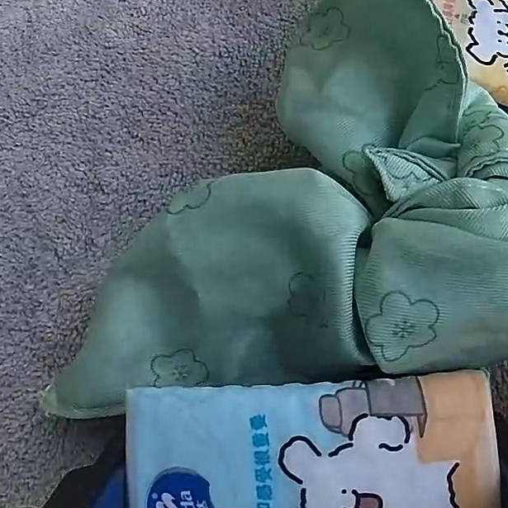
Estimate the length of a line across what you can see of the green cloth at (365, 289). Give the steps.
Real size ≈ 6.4 cm
Opposite edges: (221, 178), (466, 367)
Size in pixels = √((466 − 221)² + (367 − 178)²) = 309 px
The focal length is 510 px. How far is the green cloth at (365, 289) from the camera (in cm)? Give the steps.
Distance = focal length × real size / size in pixels = 510 × 6.4 / 309 = 10.6 cm
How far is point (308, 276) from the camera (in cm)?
10.0
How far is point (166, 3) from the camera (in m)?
0.169
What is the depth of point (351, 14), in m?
0.109
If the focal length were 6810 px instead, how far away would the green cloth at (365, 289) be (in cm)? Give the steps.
Distance = focal length × real size / size in pixels = 6810 × 6.4 / 309 = 141.0 cm
